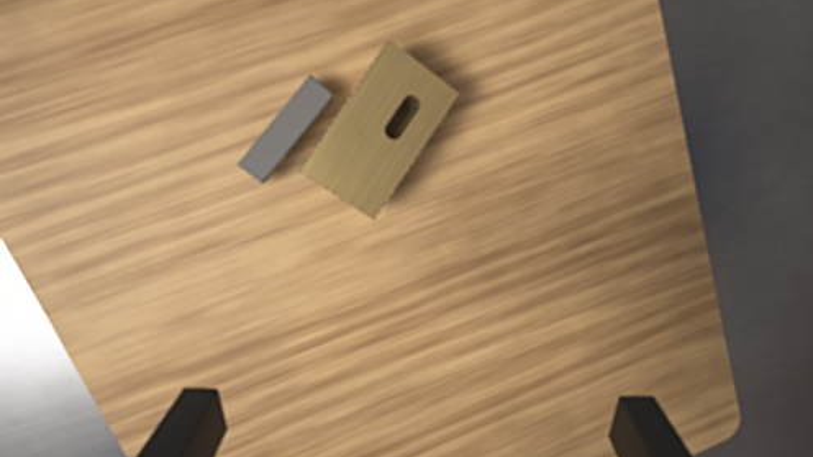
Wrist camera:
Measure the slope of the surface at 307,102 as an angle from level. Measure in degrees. 0°
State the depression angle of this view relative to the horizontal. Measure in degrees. 76°
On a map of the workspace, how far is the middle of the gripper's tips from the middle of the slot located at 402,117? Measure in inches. 3.1 inches
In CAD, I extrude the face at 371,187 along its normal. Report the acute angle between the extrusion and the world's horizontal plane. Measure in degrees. 90°
